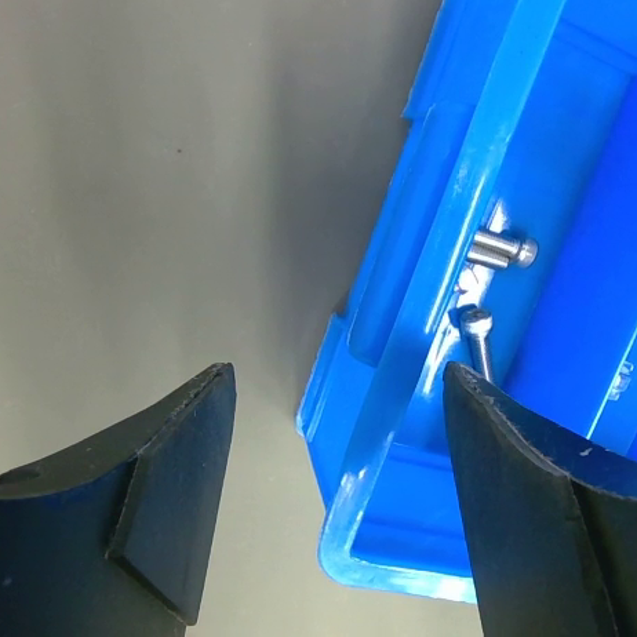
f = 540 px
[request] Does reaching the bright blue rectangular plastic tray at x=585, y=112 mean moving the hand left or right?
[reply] right
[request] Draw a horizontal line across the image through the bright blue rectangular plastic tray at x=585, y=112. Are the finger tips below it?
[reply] yes
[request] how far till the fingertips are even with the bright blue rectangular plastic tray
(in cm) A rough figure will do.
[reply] 12
